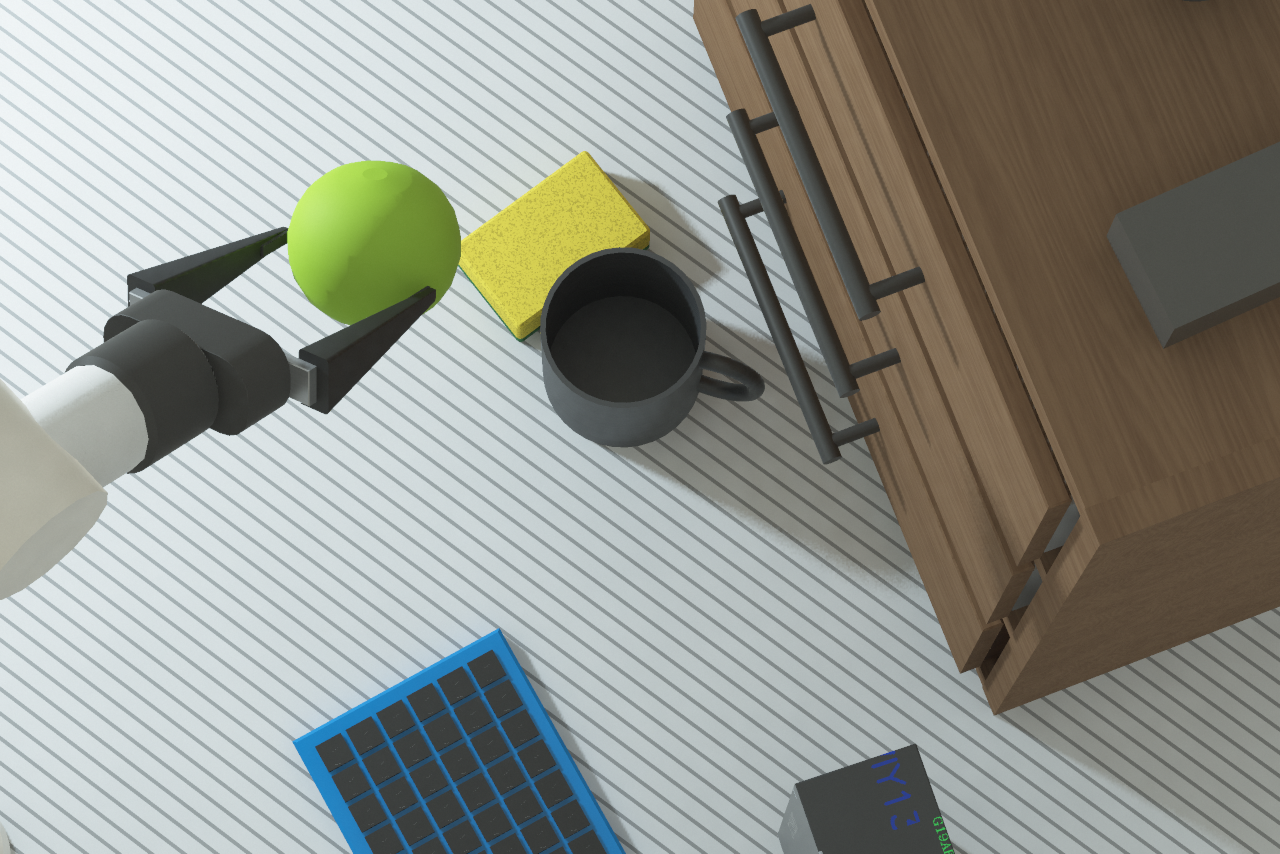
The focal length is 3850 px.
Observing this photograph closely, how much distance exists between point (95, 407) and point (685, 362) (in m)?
0.578

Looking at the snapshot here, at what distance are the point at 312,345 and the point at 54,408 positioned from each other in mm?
131

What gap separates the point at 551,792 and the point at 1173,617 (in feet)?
1.162

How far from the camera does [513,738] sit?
6.934 feet

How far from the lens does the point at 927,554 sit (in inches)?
81.91

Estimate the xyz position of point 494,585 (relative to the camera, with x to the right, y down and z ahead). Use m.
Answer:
(-0.081, 0.088, 2.150)

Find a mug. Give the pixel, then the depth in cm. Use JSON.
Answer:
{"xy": [630, 349], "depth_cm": 217.8}

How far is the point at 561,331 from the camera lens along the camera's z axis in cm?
218.0

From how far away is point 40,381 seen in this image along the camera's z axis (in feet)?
7.136

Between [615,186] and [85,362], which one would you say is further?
[615,186]

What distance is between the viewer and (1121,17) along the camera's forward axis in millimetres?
1734

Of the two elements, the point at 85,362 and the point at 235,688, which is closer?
the point at 85,362

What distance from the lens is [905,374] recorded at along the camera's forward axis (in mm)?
1939

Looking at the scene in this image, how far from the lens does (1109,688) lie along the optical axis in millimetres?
2140

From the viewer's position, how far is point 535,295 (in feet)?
7.074

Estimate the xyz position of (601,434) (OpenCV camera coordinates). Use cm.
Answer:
(-2.1, 0.4, 214.5)

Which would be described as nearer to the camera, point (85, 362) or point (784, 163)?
point (85, 362)

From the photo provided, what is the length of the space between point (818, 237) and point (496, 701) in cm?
31.3
